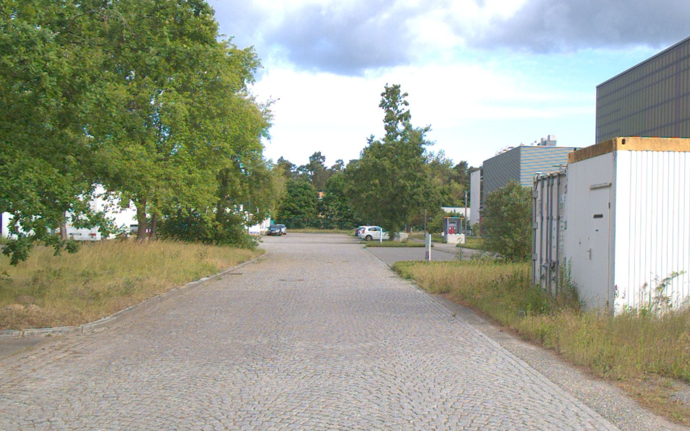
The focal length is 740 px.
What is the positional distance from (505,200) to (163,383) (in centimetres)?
2210

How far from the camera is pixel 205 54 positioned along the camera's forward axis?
11.5m

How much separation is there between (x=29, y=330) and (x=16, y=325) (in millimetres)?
259

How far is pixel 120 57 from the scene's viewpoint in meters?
12.2

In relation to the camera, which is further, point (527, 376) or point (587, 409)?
point (527, 376)

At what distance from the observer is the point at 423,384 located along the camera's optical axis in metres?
7.48

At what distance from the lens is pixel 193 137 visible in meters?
33.8

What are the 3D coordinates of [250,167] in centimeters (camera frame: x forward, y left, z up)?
(3730, 477, 231)

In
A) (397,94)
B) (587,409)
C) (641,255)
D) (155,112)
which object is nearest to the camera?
(587,409)

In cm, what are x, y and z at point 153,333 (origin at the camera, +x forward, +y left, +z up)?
(1152, 297, -175)

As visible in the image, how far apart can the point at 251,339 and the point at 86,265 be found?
9.62 metres

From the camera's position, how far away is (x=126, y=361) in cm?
893

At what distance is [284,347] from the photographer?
982 cm

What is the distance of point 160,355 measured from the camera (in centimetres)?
932

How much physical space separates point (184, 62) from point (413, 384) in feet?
21.4

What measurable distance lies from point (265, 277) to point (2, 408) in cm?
1835

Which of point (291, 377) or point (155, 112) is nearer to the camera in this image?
point (291, 377)

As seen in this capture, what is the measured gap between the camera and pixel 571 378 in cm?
777

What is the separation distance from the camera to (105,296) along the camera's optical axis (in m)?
14.1

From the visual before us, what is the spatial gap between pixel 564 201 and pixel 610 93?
34.9 metres

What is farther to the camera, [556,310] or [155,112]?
[155,112]

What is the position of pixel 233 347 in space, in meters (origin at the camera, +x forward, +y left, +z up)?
(9.88, 1.49, -1.69)

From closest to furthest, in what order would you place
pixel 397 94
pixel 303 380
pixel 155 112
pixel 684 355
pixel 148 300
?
pixel 303 380
pixel 684 355
pixel 148 300
pixel 155 112
pixel 397 94
